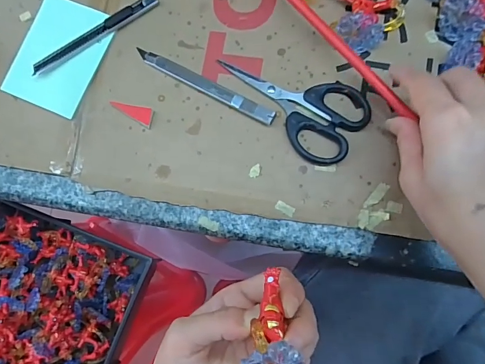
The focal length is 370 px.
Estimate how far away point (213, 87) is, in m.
0.303
